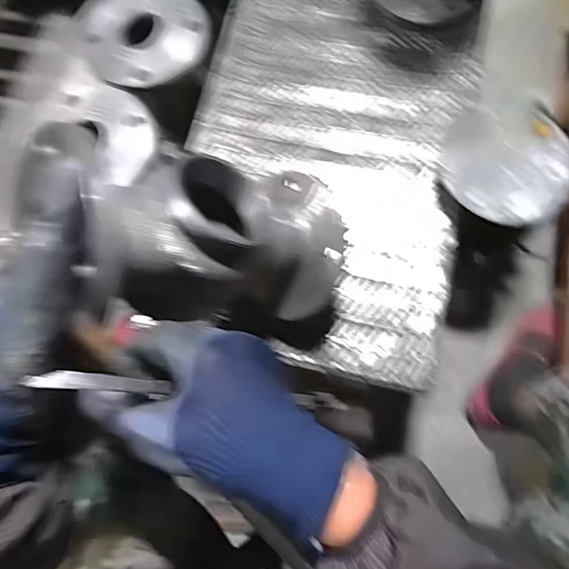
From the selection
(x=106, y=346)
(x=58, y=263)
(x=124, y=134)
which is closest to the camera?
(x=58, y=263)

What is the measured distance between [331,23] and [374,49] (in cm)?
8.1

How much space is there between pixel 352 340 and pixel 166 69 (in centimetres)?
44.3

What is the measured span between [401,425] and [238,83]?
0.588 m

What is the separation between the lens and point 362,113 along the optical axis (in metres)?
0.624

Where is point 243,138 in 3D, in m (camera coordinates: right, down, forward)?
(-0.059, -0.216, 0.629)

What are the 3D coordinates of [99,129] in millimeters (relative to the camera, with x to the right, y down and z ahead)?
(-239, -202, 556)

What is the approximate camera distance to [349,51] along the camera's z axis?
64.5 centimetres

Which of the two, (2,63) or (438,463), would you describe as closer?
(438,463)

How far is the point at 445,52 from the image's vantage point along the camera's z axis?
622 mm

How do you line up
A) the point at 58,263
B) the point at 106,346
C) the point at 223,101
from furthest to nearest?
the point at 223,101 > the point at 106,346 > the point at 58,263

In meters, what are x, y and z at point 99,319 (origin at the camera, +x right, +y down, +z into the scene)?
(-0.120, 0.022, 0.283)

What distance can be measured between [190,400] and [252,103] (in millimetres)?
526

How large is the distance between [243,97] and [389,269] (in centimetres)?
33.9

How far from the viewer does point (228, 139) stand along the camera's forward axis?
0.627 m

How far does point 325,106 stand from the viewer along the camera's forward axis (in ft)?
2.068

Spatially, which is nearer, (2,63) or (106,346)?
(106,346)

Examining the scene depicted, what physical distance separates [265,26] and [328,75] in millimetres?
132

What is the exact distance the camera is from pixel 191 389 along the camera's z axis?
23.9cm

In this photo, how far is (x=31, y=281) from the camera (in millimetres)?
224

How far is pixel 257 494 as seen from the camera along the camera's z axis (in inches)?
9.24

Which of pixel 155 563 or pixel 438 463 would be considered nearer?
pixel 155 563

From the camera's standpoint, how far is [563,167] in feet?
1.719
